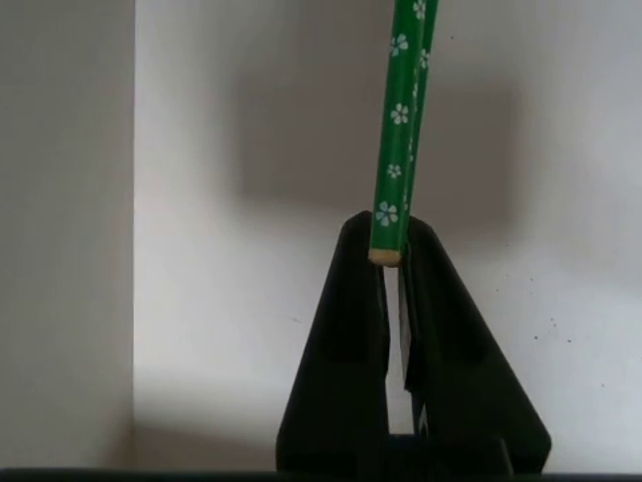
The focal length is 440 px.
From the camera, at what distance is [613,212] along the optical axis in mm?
133

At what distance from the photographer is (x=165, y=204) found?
16.4 cm

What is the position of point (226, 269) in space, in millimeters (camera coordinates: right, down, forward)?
(-34, 11, 166)

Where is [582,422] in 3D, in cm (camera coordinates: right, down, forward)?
(9.8, 6.8, 15.7)

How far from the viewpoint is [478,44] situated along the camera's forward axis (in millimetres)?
127

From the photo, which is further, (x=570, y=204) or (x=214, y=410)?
(x=214, y=410)

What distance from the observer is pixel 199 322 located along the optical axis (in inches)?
6.91

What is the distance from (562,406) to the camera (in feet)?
0.51

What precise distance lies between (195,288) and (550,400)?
0.459 ft

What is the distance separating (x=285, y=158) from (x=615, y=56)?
106mm

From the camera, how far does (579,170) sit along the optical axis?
0.432 feet

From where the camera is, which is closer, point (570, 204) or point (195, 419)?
point (570, 204)

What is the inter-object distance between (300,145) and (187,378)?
0.351 ft

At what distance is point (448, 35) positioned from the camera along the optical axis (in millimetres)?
128

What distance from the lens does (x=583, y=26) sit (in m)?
0.12

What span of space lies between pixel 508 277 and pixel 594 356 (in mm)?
43

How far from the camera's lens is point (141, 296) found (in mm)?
178

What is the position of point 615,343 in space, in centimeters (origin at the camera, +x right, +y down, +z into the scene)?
(10.3, 3.6, 14.5)

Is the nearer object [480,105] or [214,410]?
[480,105]

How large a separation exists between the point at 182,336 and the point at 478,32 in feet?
0.50

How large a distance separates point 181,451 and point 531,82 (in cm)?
20.3
